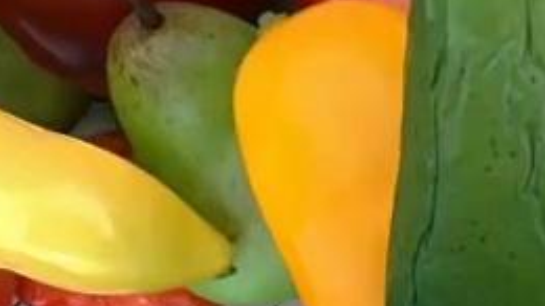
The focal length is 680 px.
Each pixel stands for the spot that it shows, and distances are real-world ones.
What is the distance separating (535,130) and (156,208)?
0.097 m

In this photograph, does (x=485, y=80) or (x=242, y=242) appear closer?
(x=485, y=80)

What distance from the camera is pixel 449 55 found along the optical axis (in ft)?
0.254

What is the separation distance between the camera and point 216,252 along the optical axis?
16.2cm

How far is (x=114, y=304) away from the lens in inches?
8.79

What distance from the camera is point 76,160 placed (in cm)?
15.2

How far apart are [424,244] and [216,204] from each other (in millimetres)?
85

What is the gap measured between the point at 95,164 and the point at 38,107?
3.46 inches

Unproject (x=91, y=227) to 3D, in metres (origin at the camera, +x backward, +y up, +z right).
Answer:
(-0.150, -0.016, -0.036)

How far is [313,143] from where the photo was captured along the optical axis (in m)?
0.130

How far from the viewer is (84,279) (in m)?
0.153

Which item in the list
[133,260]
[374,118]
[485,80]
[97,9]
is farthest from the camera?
[97,9]

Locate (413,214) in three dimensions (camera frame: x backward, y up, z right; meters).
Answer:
(-0.082, -0.008, 0.017)

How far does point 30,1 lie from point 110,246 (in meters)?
0.066

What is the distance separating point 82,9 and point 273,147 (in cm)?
7.2

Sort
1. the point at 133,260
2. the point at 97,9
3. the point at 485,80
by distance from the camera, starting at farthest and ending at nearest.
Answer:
the point at 97,9 → the point at 133,260 → the point at 485,80

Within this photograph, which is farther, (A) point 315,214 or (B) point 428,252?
(A) point 315,214

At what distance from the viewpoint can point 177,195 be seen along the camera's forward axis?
0.163 metres

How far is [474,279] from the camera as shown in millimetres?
79

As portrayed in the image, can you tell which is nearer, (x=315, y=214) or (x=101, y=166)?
(x=315, y=214)

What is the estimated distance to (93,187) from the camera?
0.151 m

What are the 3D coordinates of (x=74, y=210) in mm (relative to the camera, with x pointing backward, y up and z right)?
(-150, -12, -39)
